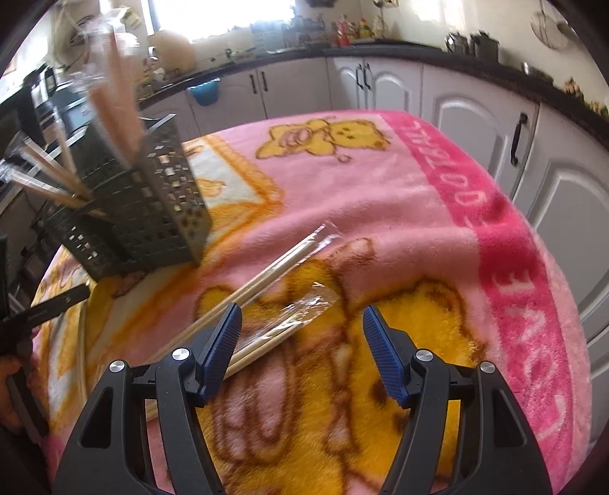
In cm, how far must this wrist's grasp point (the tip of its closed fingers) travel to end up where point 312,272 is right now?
4.3

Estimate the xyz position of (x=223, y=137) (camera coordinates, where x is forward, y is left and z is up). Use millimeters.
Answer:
(438, 167, 241)

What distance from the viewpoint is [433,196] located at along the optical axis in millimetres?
214

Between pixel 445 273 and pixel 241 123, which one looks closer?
pixel 445 273

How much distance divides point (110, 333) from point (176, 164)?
0.169 metres

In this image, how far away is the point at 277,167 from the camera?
295 mm

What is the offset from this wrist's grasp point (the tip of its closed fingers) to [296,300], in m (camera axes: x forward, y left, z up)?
(0.027, 0.005, 0.002)

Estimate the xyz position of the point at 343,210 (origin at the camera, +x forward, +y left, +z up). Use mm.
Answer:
(208, -37, 36)

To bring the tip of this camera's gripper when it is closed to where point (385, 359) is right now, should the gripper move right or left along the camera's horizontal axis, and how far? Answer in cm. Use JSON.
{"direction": "right", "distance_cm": 3.2}

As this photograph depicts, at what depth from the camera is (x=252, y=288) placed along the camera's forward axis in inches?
6.56

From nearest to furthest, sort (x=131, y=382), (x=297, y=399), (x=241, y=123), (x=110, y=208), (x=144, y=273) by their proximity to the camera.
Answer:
(x=131, y=382)
(x=297, y=399)
(x=110, y=208)
(x=144, y=273)
(x=241, y=123)

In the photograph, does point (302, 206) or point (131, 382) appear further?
point (302, 206)

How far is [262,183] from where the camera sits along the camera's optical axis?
10.69 inches

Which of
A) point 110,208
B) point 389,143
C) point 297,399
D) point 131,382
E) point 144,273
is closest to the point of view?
point 131,382

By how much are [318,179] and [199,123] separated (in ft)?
4.106

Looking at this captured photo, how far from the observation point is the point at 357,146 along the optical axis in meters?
0.312

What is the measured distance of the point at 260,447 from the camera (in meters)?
0.096

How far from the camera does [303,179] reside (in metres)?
0.264

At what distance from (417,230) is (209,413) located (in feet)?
0.661

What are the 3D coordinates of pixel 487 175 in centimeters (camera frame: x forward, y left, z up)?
(21.5, -23.4, 9.5)

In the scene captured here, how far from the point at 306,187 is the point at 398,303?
0.161 m

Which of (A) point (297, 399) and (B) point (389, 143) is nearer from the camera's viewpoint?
(A) point (297, 399)

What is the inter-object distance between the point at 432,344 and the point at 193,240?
201 millimetres

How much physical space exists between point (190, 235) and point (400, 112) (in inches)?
19.82

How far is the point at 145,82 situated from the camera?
106.5cm

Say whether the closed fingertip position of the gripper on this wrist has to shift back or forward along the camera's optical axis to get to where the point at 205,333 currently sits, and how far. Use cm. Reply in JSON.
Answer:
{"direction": "back", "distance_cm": 3.8}

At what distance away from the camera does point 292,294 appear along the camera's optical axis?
160 millimetres
